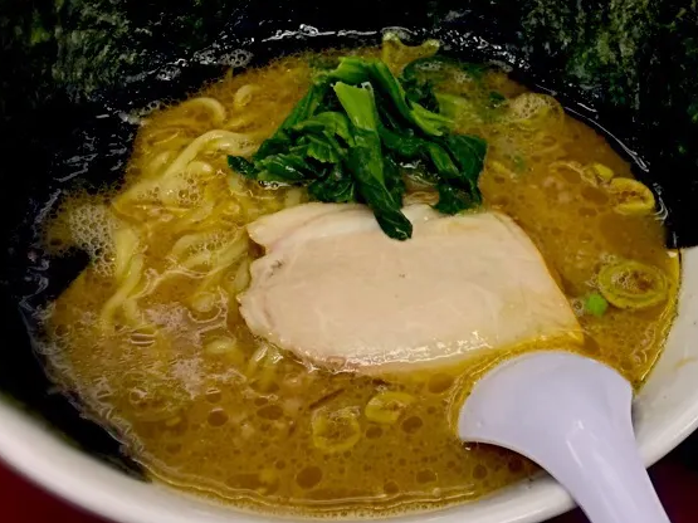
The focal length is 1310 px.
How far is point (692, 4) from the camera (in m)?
0.37
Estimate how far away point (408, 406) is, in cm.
33.5
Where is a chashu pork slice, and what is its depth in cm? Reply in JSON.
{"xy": [400, 288], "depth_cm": 35.4}
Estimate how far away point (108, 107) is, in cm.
42.0
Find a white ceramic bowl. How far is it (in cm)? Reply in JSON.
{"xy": [161, 511], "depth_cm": 27.6}
